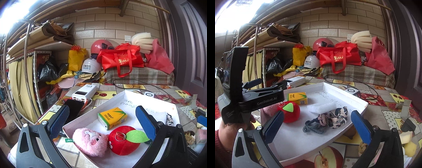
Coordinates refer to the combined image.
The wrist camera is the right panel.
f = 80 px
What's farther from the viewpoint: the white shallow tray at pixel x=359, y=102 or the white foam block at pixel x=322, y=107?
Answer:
The white shallow tray.
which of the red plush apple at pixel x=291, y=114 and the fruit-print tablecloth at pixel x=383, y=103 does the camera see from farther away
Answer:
The fruit-print tablecloth.
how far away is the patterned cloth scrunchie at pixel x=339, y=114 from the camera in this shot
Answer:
0.188 metres.
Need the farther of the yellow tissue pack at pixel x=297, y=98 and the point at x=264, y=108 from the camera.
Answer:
The yellow tissue pack at pixel x=297, y=98.
